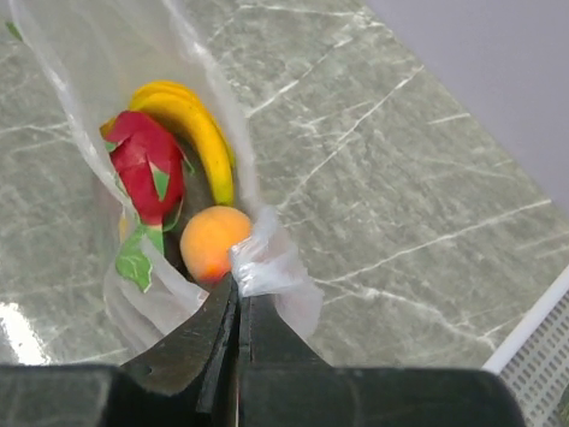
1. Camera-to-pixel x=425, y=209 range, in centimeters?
58.0
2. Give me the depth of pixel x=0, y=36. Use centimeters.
59.2
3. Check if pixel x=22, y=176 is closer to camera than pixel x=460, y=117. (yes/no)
yes
